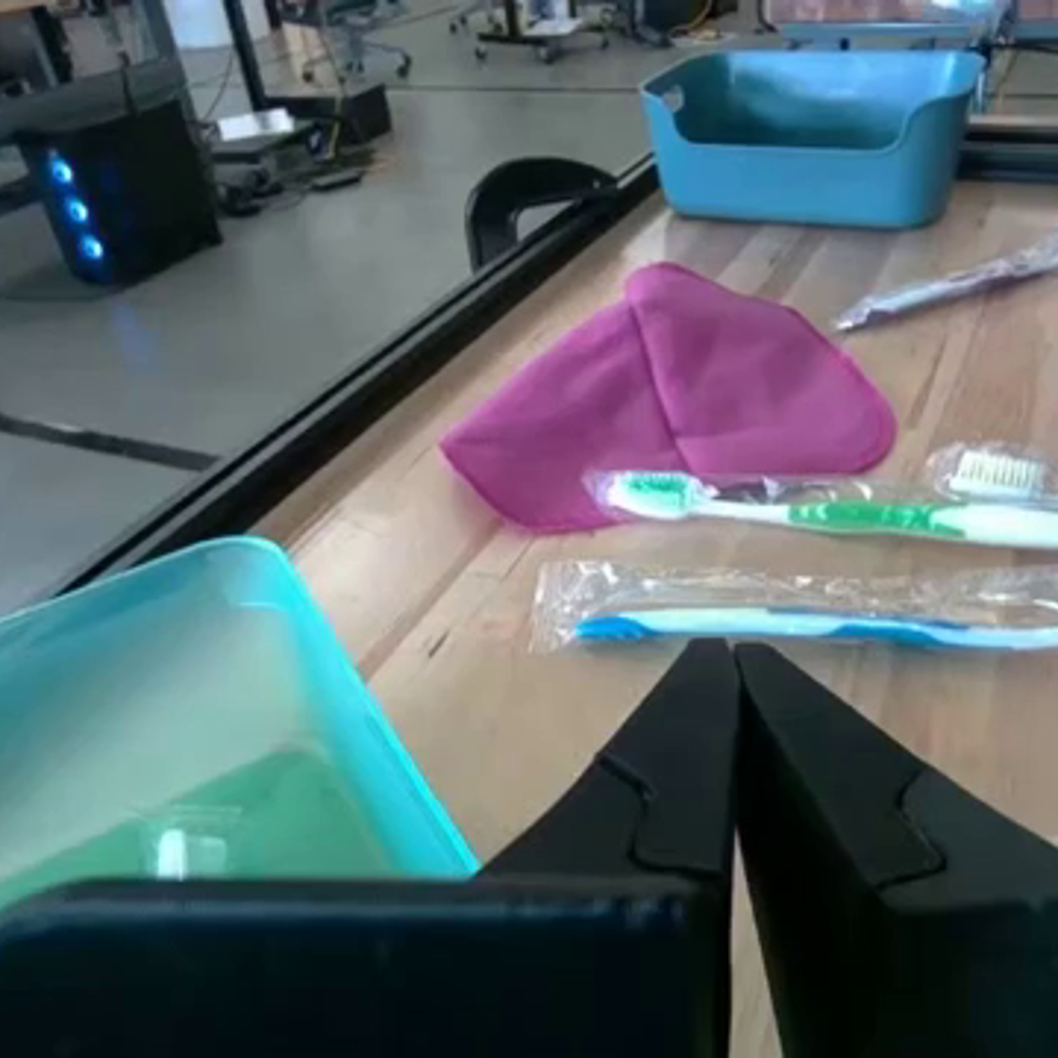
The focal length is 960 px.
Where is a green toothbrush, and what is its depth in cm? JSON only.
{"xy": [656, 495], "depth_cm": 35.0}
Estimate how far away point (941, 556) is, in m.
0.32
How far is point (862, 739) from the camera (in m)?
0.08
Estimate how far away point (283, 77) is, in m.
4.87
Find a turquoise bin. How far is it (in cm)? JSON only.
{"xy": [747, 113], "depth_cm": 69.8}
